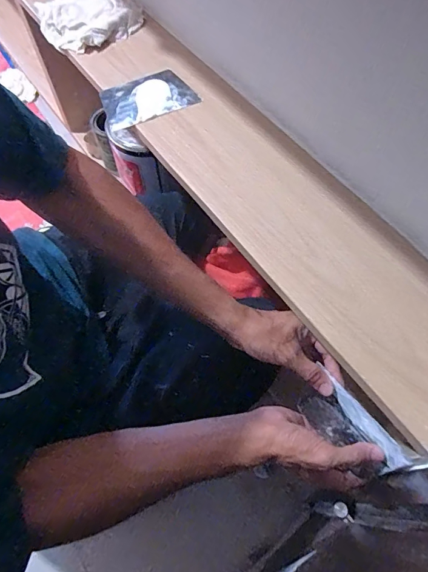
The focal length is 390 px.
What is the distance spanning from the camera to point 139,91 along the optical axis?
1.892 ft

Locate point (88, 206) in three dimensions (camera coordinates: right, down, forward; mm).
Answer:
(-126, -80, 390)

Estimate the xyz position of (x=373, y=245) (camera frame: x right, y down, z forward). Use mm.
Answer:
(186, -49, 451)

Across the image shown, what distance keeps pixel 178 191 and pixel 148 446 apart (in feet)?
1.557

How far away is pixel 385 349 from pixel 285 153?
0.288m

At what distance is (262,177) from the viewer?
50.5cm

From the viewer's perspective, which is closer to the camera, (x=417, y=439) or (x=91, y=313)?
(x=417, y=439)

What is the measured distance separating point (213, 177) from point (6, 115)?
0.249 meters

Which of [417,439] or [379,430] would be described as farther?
[379,430]

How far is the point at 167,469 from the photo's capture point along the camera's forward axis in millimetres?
392

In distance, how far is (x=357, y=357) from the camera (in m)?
0.393

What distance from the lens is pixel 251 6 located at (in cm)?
46.1

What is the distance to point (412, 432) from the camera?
0.360 metres

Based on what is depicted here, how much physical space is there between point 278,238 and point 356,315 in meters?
0.124

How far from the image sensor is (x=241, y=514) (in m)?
0.684

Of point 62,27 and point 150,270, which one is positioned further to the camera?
point 62,27

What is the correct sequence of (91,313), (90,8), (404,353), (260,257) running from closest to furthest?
(404,353)
(260,257)
(91,313)
(90,8)

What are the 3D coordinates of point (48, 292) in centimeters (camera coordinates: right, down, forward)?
(-23.8, 0.9, 56.8)

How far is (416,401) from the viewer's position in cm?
37.1

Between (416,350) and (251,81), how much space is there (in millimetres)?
422

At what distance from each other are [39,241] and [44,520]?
0.390 m

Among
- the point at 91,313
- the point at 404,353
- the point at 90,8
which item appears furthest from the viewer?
the point at 90,8

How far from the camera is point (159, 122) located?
0.551 m
